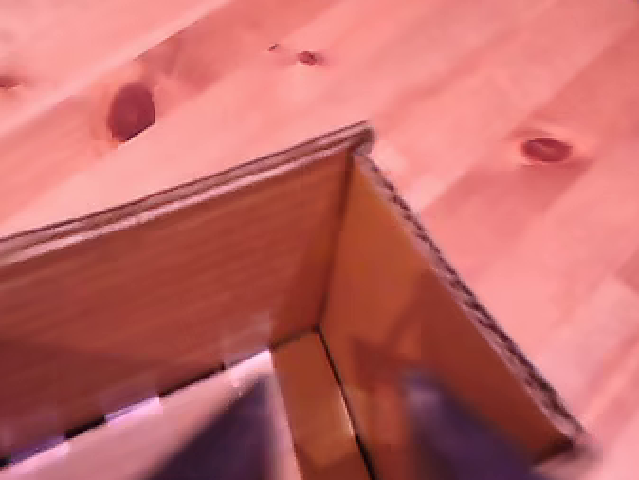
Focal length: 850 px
point x=164, y=164 to point x=126, y=363 depth separation ... 14.7 cm.
excess range of point x=603, y=175 relative to the dice tower at x=129, y=296 ... 20.6 cm.
point x=577, y=391 depth estimate ... 39.6 cm.
d(point x=450, y=420, point x=44, y=184) ... 36.1 cm.
point x=44, y=184 depth from viewpoint ... 43.2 cm.
camera-nearest of point x=450, y=420 and point x=279, y=264 ... Point x=450, y=420.
3D distance between point x=577, y=391 and the dice tower at x=129, y=296 ... 22.6 cm.
